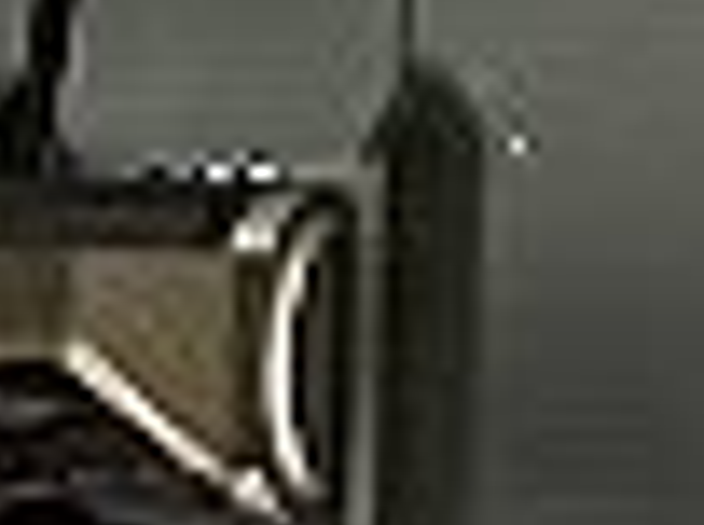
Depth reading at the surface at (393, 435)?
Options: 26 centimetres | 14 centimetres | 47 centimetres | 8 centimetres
47 centimetres
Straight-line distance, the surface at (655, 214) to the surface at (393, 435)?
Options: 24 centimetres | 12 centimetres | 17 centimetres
12 centimetres
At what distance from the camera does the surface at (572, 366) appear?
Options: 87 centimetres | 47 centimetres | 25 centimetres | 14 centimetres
47 centimetres
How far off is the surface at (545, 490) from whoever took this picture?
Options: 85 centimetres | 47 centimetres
47 centimetres
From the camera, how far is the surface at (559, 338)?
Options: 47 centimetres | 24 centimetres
47 centimetres
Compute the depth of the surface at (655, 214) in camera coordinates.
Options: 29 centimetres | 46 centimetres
46 centimetres
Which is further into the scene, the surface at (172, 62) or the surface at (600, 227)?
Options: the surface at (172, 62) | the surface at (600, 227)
the surface at (172, 62)
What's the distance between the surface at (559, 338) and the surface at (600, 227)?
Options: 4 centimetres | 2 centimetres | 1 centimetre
4 centimetres
